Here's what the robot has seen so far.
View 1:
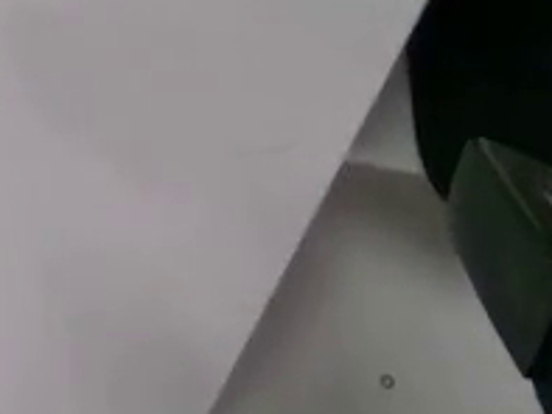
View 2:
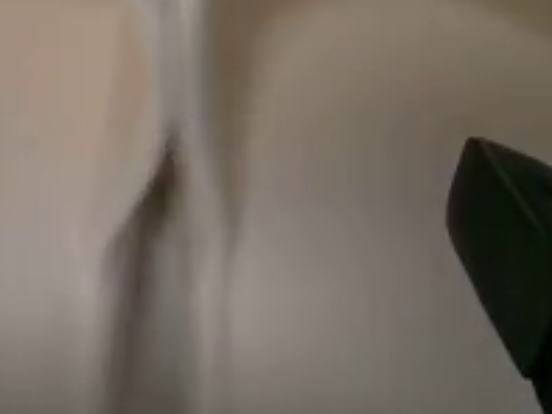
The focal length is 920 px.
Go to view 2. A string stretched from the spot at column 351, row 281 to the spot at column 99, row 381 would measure 2 inches.
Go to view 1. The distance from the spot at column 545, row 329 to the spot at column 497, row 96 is 9 inches.
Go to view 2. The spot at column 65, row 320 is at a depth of 6 inches.
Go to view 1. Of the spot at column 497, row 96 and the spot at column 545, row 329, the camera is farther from the spot at column 497, row 96.
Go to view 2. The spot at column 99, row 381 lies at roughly 6 inches from the camera.
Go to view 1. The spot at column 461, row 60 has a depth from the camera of 13 inches.
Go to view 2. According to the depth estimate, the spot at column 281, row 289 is 6 inches from the camera.
